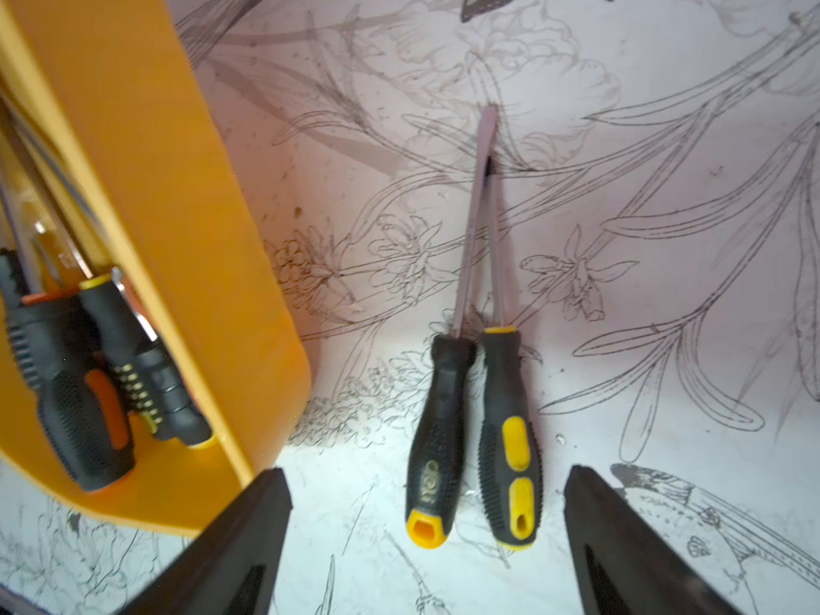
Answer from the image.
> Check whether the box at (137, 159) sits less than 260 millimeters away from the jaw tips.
Yes
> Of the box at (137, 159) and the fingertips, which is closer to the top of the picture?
The box at (137, 159)
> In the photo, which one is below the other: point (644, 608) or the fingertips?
Point (644, 608)
